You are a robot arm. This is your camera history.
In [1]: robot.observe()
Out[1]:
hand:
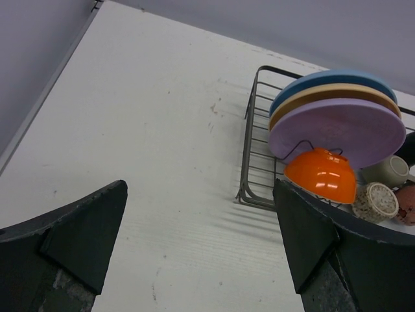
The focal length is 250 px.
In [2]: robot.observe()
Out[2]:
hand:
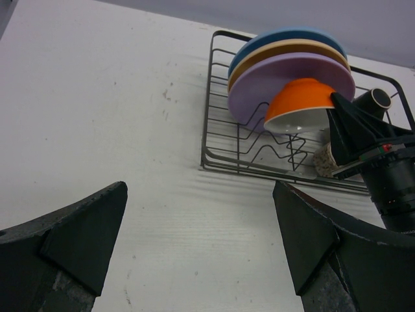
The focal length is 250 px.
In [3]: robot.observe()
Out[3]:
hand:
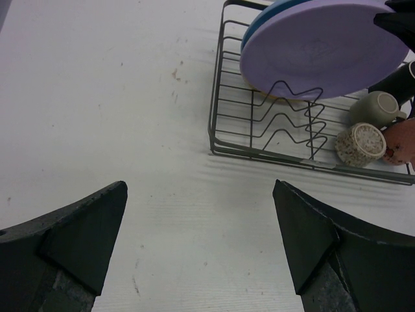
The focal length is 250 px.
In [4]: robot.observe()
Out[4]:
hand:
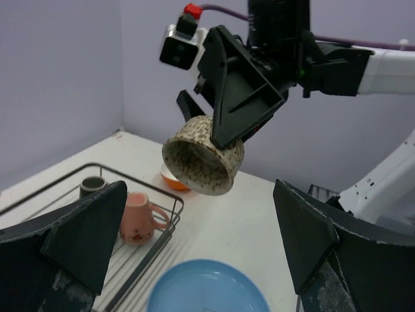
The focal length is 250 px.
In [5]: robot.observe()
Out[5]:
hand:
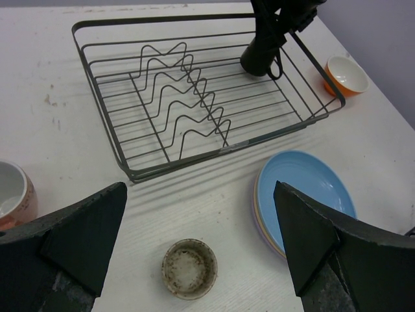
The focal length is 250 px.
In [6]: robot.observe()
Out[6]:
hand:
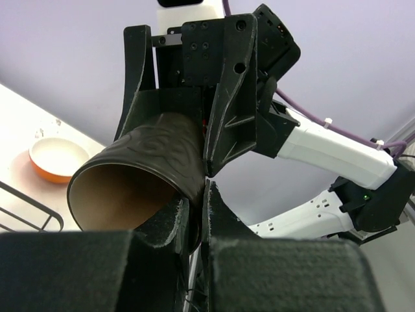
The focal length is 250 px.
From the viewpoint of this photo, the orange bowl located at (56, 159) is 54.2 centimeters away.
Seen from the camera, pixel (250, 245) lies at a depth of 3.7 centimeters.
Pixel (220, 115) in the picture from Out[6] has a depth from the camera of 16.6 centimeters.
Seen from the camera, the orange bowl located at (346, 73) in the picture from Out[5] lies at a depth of 64.3 centimeters.
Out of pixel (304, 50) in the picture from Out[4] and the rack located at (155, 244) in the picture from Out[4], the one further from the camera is the rack located at (155, 244) in the picture from Out[4].
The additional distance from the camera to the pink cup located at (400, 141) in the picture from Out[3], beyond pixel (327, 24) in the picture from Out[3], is 13.2 centimeters.
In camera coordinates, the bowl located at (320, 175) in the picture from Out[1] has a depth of 38.0 centimeters.
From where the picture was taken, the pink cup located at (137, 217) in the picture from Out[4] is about 46.7 centimeters away.
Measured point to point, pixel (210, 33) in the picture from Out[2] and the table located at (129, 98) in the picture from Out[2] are 27.5 centimeters apart.
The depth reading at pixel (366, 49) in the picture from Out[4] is 30.5 centimeters.
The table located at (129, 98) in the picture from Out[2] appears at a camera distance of 46.5 centimeters.
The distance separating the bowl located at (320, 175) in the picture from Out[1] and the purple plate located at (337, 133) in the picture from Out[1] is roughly 8.0 centimeters.
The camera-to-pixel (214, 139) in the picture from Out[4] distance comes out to 19.8 centimeters.
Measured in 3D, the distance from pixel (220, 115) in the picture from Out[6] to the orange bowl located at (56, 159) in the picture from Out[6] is 50.8 centimeters.
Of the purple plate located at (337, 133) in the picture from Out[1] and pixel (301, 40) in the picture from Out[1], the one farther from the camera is pixel (301, 40) in the picture from Out[1].
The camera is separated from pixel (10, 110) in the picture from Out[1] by 41.8 centimeters.
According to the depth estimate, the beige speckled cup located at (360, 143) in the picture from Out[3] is 40.3 centimeters from the camera.
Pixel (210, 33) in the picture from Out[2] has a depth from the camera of 60.0 centimeters.
